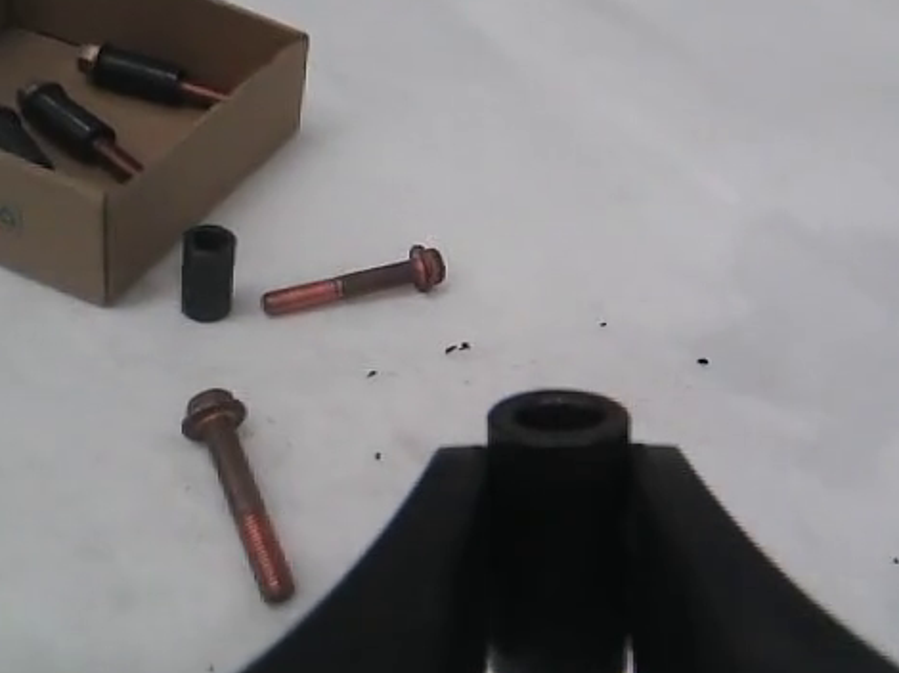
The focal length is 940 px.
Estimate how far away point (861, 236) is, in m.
0.52
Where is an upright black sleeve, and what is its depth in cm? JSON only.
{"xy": [559, 595], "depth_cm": 10.4}
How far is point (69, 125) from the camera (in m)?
0.39
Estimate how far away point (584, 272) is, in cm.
42.8
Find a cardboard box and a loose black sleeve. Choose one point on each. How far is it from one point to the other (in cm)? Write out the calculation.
Cardboard box: pixel (161, 209), depth ≈ 35.2 cm
Loose black sleeve: pixel (207, 270), depth ≈ 33.5 cm
Difference across the image ≈ 3.2 cm
Depth difference = 35.2 − 33.5 = 1.7 cm
Total distance = √(difference across the image² + depth difference²) = √(3.2² + 1.7²) = 3.6 cm
